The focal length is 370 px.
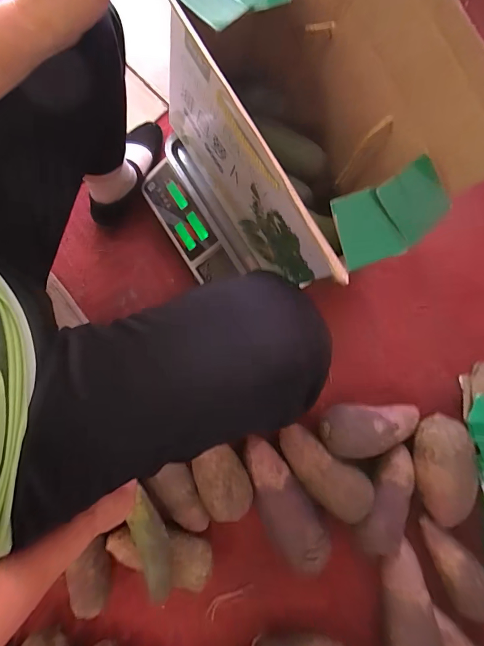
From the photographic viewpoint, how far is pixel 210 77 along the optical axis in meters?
0.36

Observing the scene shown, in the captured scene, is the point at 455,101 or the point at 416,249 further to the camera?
the point at 416,249

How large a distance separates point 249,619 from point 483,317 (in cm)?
68.1

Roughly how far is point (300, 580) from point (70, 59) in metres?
0.85

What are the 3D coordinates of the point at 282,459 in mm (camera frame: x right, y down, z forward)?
(56, 216, 704)

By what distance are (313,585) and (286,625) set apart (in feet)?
0.24

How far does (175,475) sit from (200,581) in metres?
0.16

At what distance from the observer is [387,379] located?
0.76 metres

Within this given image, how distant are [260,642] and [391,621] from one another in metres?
0.20

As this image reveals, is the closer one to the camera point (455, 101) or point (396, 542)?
point (455, 101)

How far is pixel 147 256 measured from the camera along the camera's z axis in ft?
2.19

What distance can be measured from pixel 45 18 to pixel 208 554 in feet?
2.41

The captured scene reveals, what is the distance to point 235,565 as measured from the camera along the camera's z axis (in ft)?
2.43

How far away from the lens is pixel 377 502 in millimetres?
707

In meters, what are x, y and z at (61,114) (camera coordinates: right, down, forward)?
(-0.230, -0.268, 0.392)

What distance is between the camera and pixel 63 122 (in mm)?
402

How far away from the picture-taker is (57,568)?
40.6 centimetres

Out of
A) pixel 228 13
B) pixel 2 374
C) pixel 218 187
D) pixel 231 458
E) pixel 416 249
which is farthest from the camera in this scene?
pixel 416 249

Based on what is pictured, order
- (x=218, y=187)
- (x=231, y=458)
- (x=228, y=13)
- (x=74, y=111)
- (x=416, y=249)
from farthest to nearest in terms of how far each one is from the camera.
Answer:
(x=416, y=249), (x=231, y=458), (x=218, y=187), (x=74, y=111), (x=228, y=13)

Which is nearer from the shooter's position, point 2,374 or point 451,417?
point 2,374

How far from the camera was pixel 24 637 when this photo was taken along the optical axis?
0.64m

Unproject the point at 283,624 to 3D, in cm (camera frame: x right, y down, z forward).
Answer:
(5.1, 46.4, 70.9)

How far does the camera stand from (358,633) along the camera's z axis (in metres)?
0.71
